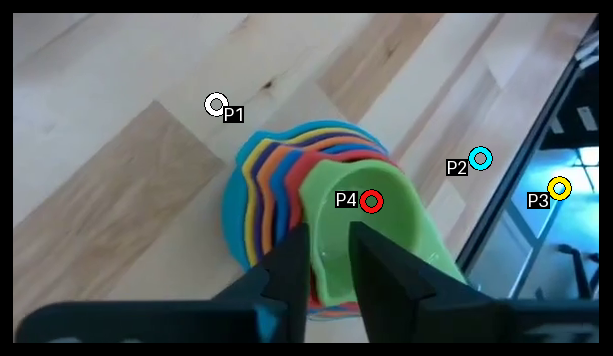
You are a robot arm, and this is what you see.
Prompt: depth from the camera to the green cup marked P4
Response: The green cup marked P4 sits about 5.5 in away.

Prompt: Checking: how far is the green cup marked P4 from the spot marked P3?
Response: Roughly 79.2 in.

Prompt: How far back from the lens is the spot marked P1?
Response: Roughly 6.6 in from the viewpoint.

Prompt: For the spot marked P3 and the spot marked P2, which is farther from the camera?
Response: It would be the spot marked P3.

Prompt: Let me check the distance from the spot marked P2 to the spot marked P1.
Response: 9.0 in or so.

